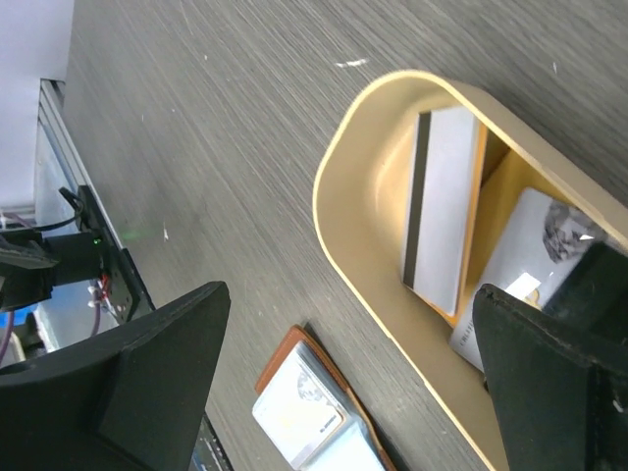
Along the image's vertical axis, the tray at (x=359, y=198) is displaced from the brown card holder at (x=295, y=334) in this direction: up.
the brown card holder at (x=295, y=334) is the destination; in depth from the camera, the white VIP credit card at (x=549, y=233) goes farther
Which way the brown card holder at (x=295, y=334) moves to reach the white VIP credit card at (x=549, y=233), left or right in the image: right.
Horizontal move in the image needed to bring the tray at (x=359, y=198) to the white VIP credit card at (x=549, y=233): right.
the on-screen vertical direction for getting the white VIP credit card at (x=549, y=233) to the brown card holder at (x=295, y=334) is down
